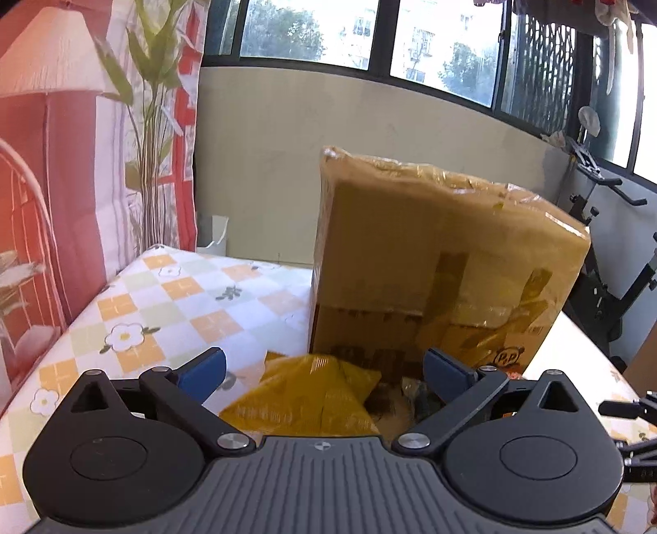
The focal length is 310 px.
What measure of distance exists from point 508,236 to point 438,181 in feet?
0.649

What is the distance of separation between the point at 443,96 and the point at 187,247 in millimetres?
1465

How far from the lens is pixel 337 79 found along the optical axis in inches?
47.33

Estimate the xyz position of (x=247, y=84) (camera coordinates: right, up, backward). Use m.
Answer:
(-0.343, 0.886, -1.166)

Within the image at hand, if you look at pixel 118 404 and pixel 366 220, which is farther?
pixel 366 220

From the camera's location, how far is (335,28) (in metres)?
1.176

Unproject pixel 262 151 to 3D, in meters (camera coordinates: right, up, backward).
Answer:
(-0.284, 0.591, -1.326)

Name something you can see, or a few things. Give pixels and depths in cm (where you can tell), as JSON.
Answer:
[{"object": "tall cardboard box", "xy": [435, 263], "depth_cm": 26.0}, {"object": "yellow snack bag", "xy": [304, 394], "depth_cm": 22.4}, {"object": "checked tablecloth", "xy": [172, 304], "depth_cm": 40.4}, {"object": "exercise bike", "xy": [594, 307]}]

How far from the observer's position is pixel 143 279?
44.6cm

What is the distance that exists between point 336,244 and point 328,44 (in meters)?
1.504

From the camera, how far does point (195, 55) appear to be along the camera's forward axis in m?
0.551

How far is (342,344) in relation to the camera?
0.306 metres

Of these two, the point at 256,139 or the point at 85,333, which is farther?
the point at 256,139

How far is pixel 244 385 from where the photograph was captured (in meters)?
0.306

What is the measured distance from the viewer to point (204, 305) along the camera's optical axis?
0.415 m

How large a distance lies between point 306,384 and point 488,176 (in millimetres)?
1691

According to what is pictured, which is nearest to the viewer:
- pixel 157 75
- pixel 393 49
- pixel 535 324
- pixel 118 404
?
pixel 118 404

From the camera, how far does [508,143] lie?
1.386m
